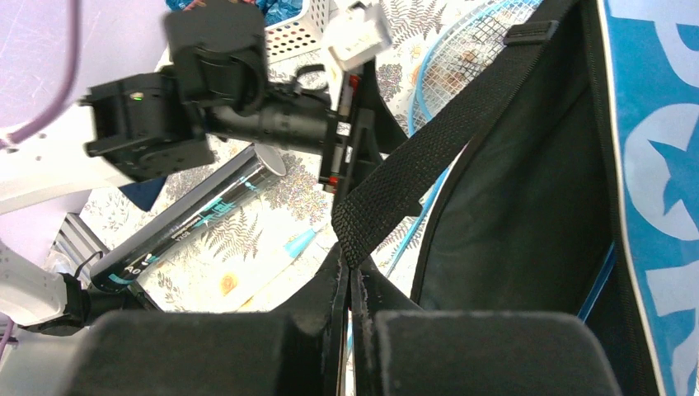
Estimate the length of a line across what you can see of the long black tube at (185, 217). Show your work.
True span ≈ 6.1 cm
Edges: (174, 203), (197, 234)
Span in the image = √((197 − 174)² + (234 − 203)²) = 39 px
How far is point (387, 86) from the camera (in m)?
0.508
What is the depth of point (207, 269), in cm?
58.2
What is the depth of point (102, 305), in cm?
60.5
